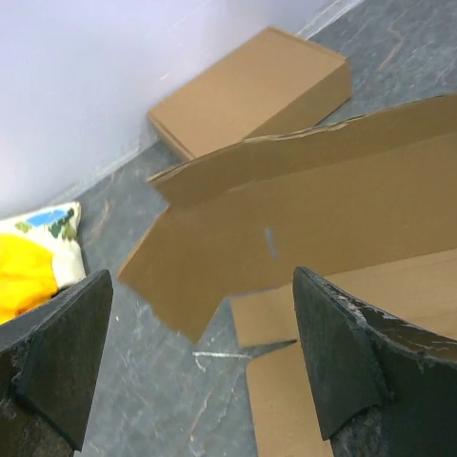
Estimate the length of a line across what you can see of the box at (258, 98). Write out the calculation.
Real span ≈ 26.9 cm
Edge pixels: (178, 154), (329, 50)
Span in pixels = √((329 − 178)² + (154 − 50)²) = 183 px
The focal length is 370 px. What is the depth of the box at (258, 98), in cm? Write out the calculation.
Depth = focal length × real span / span in pixels = 370 × 26.9 / 183 = 54.4 cm
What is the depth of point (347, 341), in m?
0.090
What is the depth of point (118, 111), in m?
0.600
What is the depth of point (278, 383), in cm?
37.8
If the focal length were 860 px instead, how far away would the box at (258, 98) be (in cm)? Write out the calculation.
Depth = focal length × real span / span in pixels = 860 × 26.9 / 183 = 126.4 cm
